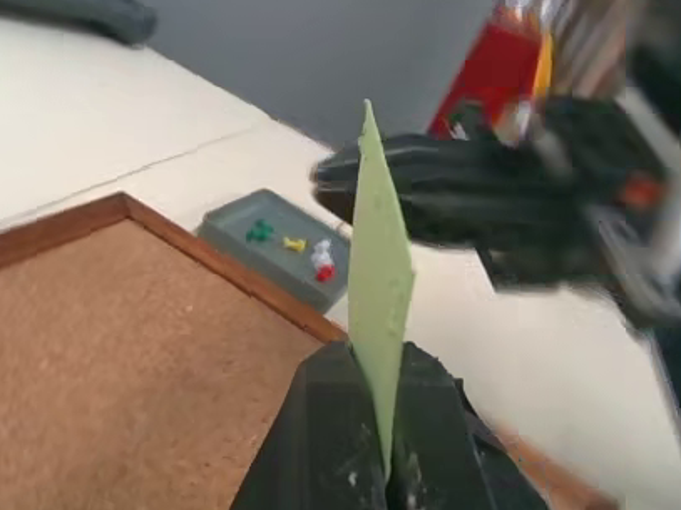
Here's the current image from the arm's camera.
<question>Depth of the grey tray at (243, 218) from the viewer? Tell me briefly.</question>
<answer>The depth is 411 mm.</answer>
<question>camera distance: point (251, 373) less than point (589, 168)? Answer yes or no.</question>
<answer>No.</answer>
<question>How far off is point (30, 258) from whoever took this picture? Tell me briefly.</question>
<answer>That's 269 mm.</answer>
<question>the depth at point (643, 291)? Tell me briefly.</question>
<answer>Around 187 mm.</answer>
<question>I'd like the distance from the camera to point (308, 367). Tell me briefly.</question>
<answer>Maybe 80 mm.</answer>
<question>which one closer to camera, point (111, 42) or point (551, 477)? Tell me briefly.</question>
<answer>Point (551, 477), I think.</answer>
